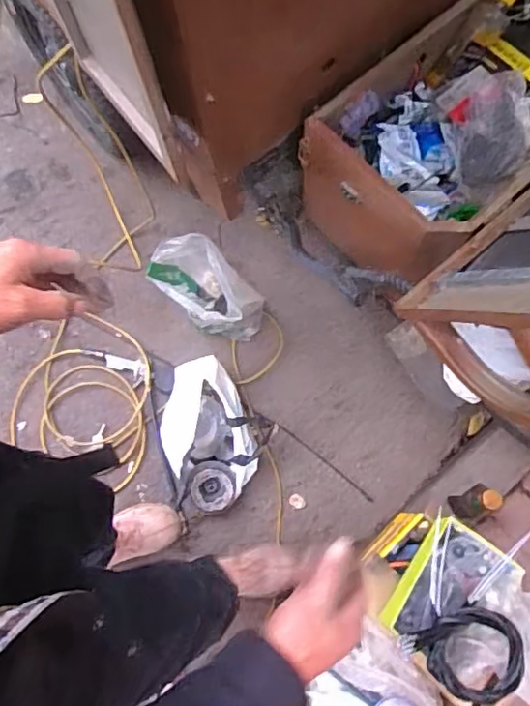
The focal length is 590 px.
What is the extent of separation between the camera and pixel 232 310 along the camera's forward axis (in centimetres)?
113.9

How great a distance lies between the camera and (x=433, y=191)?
1.03m

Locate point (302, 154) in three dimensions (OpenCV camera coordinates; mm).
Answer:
(65, -345, 1030)

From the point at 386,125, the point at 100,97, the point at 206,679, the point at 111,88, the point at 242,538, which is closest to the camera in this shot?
the point at 206,679

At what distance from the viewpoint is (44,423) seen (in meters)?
1.46

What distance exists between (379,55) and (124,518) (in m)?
1.11

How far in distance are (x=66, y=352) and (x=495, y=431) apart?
1.07 m

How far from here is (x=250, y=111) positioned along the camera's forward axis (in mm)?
1070

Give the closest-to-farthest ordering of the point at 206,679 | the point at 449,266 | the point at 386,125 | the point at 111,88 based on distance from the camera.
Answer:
the point at 206,679 → the point at 449,266 → the point at 111,88 → the point at 386,125

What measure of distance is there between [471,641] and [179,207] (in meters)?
1.19

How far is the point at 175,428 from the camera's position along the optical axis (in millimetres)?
1432

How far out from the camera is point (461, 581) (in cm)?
102.8

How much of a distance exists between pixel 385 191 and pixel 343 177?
0.08m

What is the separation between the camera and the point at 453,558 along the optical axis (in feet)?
3.38

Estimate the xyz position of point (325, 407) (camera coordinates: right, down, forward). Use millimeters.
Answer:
(154, 140, 1491)

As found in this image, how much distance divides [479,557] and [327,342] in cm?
66.8

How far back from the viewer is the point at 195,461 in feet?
4.58

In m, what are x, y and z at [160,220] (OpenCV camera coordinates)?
(-0.276, -0.349, 1.558)

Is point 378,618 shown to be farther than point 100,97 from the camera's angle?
No

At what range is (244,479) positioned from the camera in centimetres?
141.2

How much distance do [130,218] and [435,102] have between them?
83.1 centimetres

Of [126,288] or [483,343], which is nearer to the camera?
[483,343]

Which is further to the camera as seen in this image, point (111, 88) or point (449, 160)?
point (449, 160)
